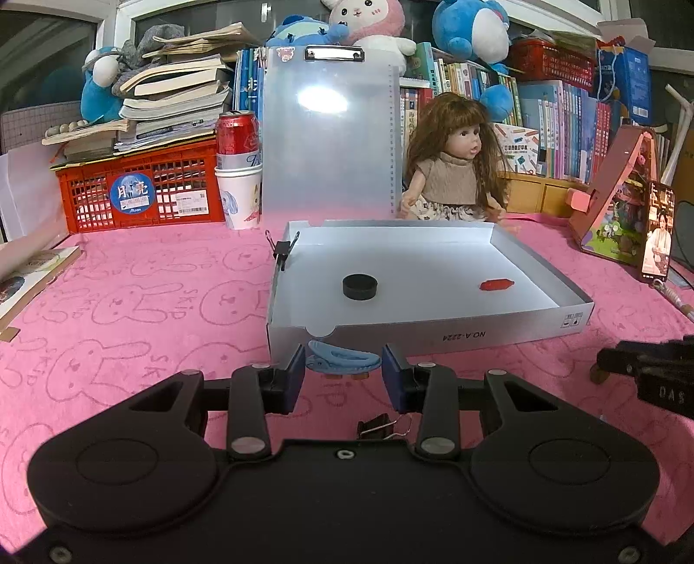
Sweeping upward from the bottom border of the picture, would the doll be reached after the blue plastic clip at (x=342, y=361)?
Answer:
yes
When swapping the black binder clip at (x=282, y=251) and the doll, which object travels toward the left of the frame: the doll or the black binder clip at (x=282, y=251)?
Answer:
the doll
Would a line sliding down from the top of the photo reach the blue plastic clip at (x=342, y=361) before the doll?
Answer:
no
If the image's left-right axis were kept as is, which side of the doll would the blue plastic clip at (x=342, y=361) be on: left or right?
Answer:
left
Would the black round cap at (x=359, y=287) need a longer hook than the blue plastic clip at (x=342, y=361) to pull it in to the camera?
Answer:
yes
